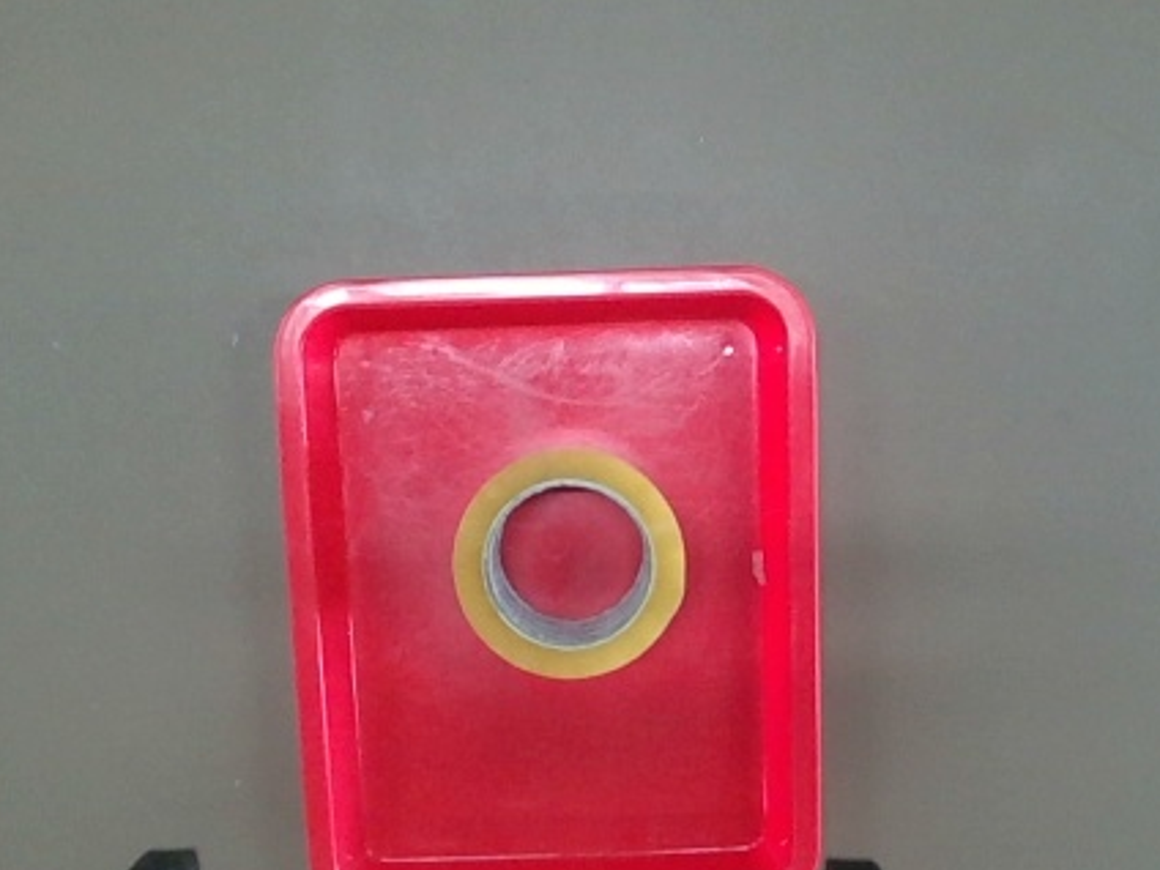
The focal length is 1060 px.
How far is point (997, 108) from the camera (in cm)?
53.5
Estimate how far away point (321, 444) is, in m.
0.54
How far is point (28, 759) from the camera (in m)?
0.57
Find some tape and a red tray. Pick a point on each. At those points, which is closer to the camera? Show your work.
Tape: at (540, 644), depth ≈ 51.5 cm
Red tray: at (521, 761), depth ≈ 57.2 cm
Depths: 51.5 < 57.2
Closer: tape
